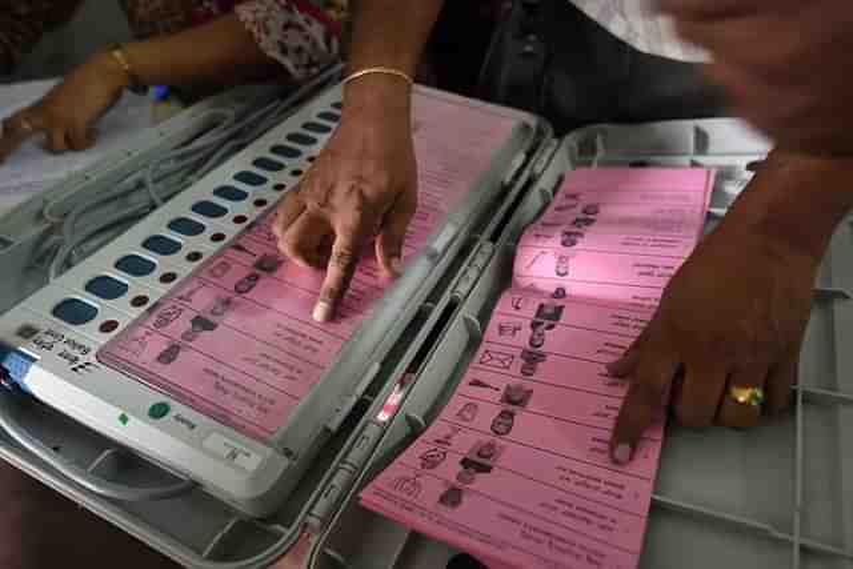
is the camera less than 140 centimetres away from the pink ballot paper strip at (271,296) Yes.
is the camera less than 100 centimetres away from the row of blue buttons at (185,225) Yes.
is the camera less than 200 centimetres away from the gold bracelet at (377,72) Yes.
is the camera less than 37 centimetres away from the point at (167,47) No.
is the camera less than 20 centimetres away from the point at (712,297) No.
